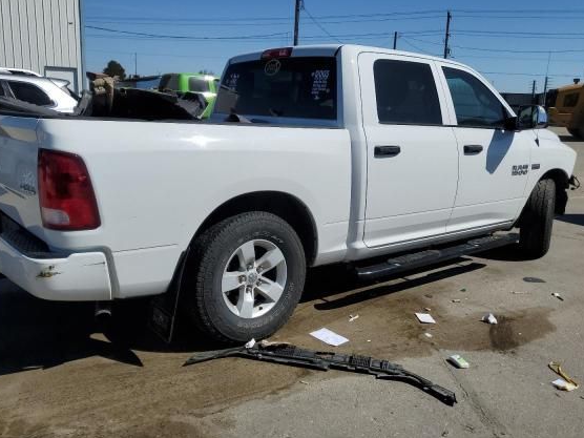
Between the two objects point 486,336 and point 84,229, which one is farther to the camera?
point 486,336

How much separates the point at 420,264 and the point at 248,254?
1.62 meters

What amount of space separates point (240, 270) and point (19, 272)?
1225 mm

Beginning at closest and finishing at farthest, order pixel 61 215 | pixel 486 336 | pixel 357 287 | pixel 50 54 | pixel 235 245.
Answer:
pixel 61 215, pixel 235 245, pixel 486 336, pixel 357 287, pixel 50 54

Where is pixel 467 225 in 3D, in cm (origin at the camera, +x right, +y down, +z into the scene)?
(154, 5, 496)

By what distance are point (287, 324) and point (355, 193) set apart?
3.49ft

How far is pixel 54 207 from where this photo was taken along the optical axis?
2.77 meters

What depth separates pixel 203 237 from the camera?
128 inches

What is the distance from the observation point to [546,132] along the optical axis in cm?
581

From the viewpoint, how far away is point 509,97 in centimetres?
3682

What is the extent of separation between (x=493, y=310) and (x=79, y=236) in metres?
3.25

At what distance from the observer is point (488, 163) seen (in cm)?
490

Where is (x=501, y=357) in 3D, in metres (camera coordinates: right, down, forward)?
(1.36, 0.90, 3.69)

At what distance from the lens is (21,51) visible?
1636 centimetres

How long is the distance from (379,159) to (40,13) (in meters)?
15.7

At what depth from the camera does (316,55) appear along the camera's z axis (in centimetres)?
416

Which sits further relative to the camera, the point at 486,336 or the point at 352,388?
the point at 486,336

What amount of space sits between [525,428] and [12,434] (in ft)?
8.23

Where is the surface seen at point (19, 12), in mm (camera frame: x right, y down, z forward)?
(-7849, -5959, 16099)

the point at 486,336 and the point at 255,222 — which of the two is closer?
the point at 255,222

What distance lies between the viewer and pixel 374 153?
3.90 m

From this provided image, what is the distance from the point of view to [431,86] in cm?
453

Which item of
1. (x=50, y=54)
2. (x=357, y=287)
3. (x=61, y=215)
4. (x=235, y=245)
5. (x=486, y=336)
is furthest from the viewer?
(x=50, y=54)
